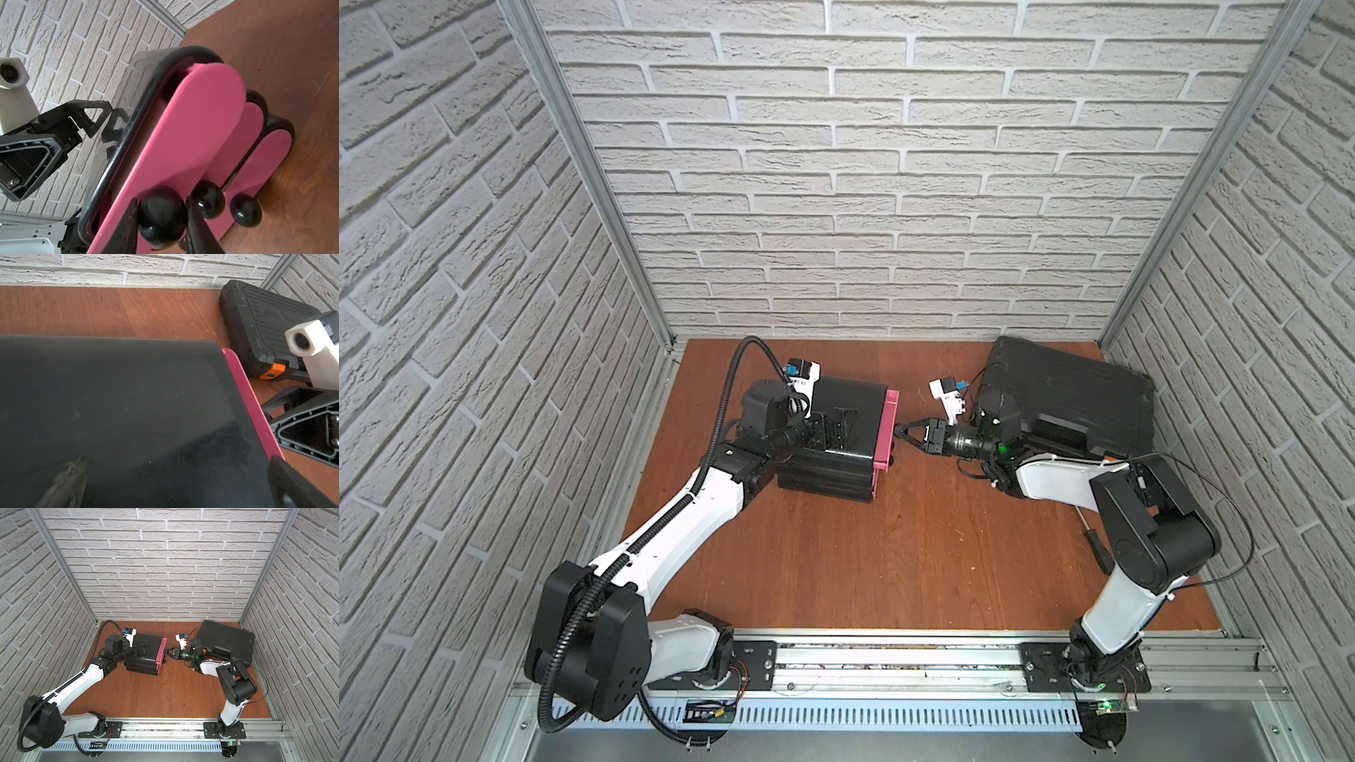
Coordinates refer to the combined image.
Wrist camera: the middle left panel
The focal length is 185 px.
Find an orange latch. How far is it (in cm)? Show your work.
Location: (273, 370)
Opposite edges: (265, 379), (282, 364)
Apparent span = √((282 − 265)² + (379 − 364)²) = 23 px
True span ≈ 5.0 cm
Depth = focal length × true span / apparent span = 185 × 5.0 / 23 = 40.2 cm
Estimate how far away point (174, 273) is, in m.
0.53
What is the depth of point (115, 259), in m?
0.43
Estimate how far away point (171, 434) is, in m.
0.12
